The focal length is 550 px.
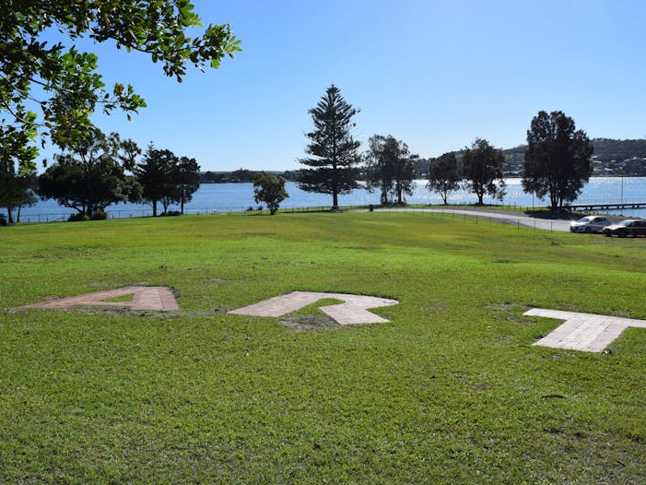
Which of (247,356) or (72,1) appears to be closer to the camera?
(72,1)

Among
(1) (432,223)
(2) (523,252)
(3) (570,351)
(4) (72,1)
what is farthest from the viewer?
(1) (432,223)

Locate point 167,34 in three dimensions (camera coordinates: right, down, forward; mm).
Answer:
(-1400, -1868, 4990)

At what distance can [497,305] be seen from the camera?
35.8 ft

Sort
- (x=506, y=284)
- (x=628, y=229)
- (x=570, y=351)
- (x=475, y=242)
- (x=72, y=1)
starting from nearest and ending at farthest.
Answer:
1. (x=72, y=1)
2. (x=570, y=351)
3. (x=506, y=284)
4. (x=475, y=242)
5. (x=628, y=229)

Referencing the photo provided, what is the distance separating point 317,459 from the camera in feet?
15.8

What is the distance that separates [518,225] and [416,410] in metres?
49.4

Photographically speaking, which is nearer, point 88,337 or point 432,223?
point 88,337

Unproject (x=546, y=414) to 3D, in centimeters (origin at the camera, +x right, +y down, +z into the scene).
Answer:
(231, 178, 568)

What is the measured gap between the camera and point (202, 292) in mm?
12238

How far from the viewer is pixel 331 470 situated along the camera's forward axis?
182 inches

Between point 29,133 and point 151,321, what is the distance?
4.87 metres

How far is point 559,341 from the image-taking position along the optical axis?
27.4ft

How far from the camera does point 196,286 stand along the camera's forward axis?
13084 millimetres

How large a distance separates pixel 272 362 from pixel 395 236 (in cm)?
2631

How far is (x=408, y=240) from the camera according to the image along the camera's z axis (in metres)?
29.8

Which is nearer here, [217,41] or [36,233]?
[217,41]

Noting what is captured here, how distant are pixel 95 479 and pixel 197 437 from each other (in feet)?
3.21

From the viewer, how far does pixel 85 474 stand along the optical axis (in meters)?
4.57

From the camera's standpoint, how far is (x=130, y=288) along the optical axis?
12.9m

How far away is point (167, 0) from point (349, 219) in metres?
45.4

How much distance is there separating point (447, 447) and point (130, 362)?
4.32 meters

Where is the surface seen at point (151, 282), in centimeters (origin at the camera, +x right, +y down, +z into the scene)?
(-424, 99, 1366)
